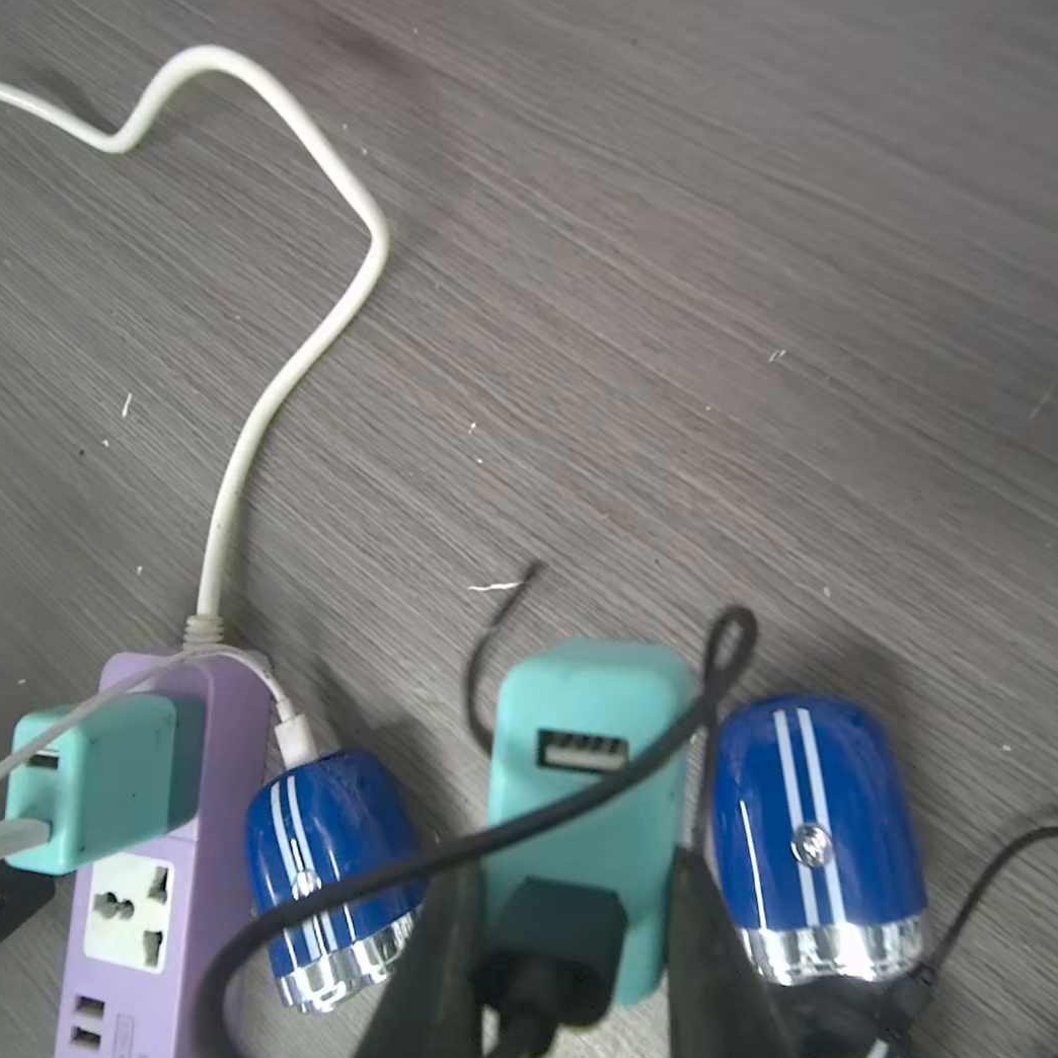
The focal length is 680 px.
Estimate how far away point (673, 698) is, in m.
0.09
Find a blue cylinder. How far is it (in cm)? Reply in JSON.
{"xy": [816, 849], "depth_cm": 18.4}
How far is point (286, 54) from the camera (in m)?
0.30
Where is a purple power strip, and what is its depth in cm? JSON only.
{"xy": [121, 1056], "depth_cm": 23.0}
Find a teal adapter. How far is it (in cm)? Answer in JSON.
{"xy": [93, 785], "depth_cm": 20.2}
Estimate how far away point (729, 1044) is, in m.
0.06
